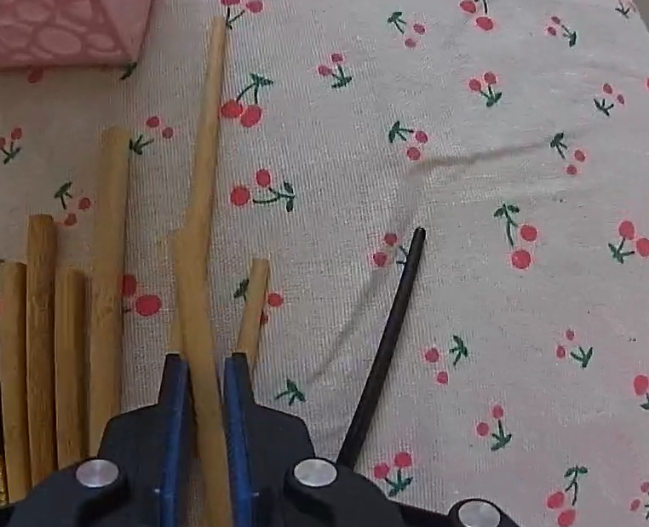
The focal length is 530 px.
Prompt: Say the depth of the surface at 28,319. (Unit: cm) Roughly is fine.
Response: 13 cm

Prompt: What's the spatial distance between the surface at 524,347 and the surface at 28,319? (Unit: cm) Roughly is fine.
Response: 14 cm

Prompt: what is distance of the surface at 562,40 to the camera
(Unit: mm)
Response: 161 mm

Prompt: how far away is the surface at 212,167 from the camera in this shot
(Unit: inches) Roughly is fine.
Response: 6 in

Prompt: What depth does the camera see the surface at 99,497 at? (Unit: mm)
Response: 69 mm

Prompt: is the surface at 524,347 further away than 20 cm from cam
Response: no

